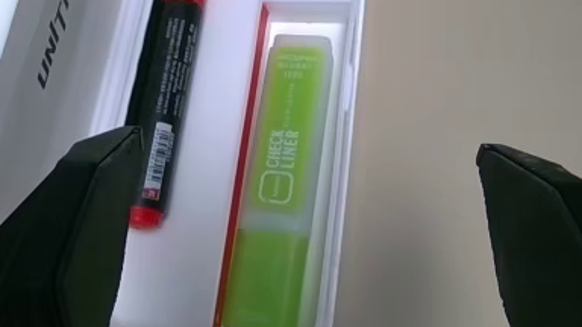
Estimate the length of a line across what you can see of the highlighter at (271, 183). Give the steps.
Physical span: about 2.5 cm
Endpoints: (246, 179), (316, 190)
Span in the image = sqrt((316 - 246)^2 + (190 - 179)^2) = 71 px
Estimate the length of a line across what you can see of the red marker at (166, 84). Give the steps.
Physical span: about 1.6 cm
Endpoints: (146, 81), (188, 88)
Span in the image = sqrt((188 - 146)^2 + (88 - 81)^2) = 43 px
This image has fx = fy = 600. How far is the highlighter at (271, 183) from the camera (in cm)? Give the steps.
Depth = focal length * physical span / span in the image = 600 * 2.5 / 71 = 21.1 cm
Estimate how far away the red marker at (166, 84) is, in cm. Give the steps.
Depth = focal length * physical span / span in the image = 600 * 1.6 / 43 = 22.3 cm
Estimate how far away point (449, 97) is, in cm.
22.2
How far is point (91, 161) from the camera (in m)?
0.104
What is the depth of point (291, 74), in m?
0.227
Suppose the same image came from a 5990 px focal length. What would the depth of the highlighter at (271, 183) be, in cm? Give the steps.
Depth = focal length * physical span / span in the image = 5990 * 2.5 / 71 = 210.9 cm
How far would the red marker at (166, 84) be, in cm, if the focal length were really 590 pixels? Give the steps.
Depth = focal length * physical span / span in the image = 590 * 1.6 / 43 = 22.0 cm
